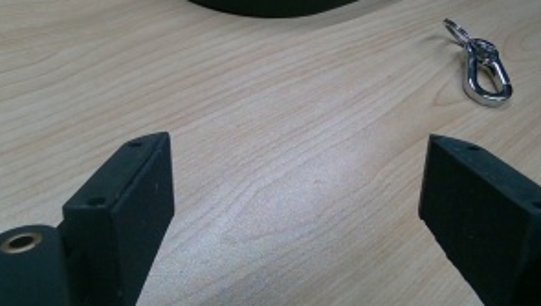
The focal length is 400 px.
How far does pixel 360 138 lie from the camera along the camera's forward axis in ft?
0.58

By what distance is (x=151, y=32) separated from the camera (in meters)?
0.21

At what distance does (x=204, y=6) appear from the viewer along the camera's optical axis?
0.23 metres

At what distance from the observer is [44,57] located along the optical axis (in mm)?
185

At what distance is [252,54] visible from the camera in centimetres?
20.9

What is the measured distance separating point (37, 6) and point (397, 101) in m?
0.20

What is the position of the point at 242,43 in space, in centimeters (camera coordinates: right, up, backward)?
(-1.5, 6.0, -21.3)

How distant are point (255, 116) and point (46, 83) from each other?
0.312 feet

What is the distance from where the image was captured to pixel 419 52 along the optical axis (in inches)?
9.07

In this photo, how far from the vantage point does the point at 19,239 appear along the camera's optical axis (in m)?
0.07

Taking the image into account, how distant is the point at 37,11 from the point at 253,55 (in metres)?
0.12

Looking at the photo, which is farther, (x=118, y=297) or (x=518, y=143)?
(x=518, y=143)

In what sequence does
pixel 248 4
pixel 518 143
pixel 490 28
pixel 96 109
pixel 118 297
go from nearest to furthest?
1. pixel 118 297
2. pixel 96 109
3. pixel 518 143
4. pixel 248 4
5. pixel 490 28

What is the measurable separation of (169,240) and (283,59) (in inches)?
4.57

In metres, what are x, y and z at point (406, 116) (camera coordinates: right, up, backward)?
(0.065, 0.018, -0.192)

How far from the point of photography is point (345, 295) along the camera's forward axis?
0.13 m

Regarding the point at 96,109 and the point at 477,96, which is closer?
the point at 96,109

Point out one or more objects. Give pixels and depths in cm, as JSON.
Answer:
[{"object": "clasp", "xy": [485, 76], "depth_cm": 22.2}]
